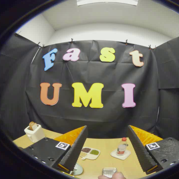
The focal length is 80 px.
Of the surface at (126, 119) and the red-capped bottle at (122, 146), which sits deeper in the scene?
The surface at (126, 119), it's more distant.
Under 600 millimeters from the camera, the surface at (111, 127)? (yes/no)
no
What depth does the camera see the surface at (134, 118) at?
760 millimeters.
